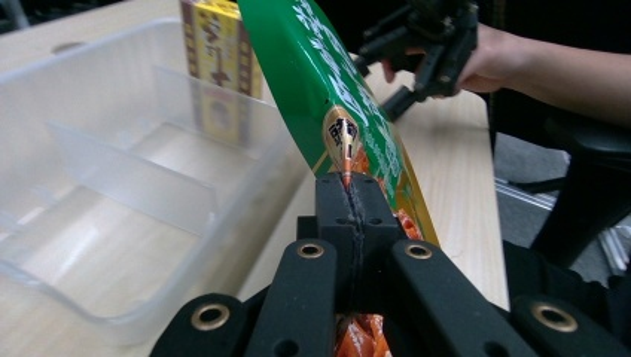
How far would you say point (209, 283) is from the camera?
21.6cm

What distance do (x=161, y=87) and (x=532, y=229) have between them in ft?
4.785

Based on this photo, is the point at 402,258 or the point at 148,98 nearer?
the point at 402,258

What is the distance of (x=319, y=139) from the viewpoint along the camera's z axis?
0.131 meters

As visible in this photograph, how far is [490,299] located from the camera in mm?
248

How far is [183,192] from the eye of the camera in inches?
8.03

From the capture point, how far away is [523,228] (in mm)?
1294

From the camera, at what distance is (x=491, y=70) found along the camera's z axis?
0.319m

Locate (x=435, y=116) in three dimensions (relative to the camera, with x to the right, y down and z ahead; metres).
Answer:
(0.161, -0.084, 0.435)

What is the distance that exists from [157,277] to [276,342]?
196 millimetres

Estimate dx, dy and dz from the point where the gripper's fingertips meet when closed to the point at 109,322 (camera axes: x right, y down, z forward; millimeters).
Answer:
(-101, 56, 28)

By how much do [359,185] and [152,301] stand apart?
12.2 cm

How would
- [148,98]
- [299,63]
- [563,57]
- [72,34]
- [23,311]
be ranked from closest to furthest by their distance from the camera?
[299,63]
[23,311]
[148,98]
[563,57]
[72,34]

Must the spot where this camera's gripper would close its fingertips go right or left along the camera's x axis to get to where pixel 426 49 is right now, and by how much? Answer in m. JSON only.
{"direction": "right", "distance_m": 0.097}

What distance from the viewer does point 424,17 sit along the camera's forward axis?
0.301 meters

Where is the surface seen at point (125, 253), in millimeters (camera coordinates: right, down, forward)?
(-129, 51, 218)

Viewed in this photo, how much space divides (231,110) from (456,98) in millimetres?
354

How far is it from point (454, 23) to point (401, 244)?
0.277m

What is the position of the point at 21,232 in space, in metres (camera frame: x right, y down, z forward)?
(-0.196, 0.036, 0.214)

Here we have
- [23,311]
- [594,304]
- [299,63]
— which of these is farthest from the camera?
[594,304]

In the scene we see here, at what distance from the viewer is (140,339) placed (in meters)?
0.186

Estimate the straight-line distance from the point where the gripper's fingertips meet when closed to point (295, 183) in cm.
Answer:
18.5

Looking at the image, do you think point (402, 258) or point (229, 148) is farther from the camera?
point (229, 148)

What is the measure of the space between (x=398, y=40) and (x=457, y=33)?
0.055 metres

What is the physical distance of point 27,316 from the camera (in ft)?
0.601

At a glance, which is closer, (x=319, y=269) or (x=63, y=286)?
(x=319, y=269)

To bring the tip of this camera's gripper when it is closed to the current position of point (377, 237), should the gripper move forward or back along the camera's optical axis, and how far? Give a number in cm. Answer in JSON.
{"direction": "back", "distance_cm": 3.7}
